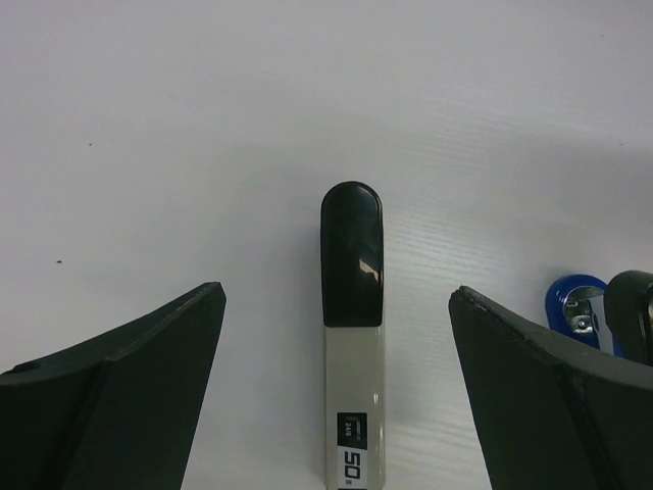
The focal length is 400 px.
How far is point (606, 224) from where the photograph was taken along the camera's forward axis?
0.757ft

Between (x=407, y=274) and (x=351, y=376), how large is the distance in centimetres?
7.7

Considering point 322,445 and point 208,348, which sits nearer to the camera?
point 208,348

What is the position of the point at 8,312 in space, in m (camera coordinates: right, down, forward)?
(-0.189, 0.039, 0.230)

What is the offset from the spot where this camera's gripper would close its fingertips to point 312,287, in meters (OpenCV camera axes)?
(-0.012, 0.005, 0.079)

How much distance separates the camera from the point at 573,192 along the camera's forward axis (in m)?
0.236

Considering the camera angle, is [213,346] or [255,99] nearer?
[213,346]

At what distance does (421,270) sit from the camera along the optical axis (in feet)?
0.748

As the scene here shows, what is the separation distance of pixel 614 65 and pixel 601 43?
0.018m

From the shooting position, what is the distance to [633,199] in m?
0.233

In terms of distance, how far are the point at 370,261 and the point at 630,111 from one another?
20.7 cm

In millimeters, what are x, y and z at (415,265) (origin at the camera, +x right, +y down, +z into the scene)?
(48, 12, 229)

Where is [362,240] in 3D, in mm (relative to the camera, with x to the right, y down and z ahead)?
(13, -2, 171)

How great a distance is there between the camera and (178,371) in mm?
109

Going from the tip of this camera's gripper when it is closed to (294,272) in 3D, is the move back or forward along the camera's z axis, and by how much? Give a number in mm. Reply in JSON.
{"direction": "forward", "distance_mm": 81}

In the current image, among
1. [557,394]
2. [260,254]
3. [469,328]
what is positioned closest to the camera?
[557,394]

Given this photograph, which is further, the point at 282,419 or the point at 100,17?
the point at 100,17

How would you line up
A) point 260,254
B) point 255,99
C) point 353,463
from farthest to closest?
point 255,99, point 260,254, point 353,463

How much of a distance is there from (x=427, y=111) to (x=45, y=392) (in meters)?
0.242

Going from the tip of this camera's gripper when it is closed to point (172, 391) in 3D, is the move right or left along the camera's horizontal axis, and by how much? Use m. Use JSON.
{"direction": "left", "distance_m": 0.044}

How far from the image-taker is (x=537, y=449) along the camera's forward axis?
0.278ft

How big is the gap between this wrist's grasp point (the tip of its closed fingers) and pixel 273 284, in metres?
0.087

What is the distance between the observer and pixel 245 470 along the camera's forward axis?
207 mm

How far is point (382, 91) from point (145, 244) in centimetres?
17.5

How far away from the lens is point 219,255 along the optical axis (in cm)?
23.4

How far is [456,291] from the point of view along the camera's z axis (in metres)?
0.145

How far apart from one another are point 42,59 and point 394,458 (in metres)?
0.338
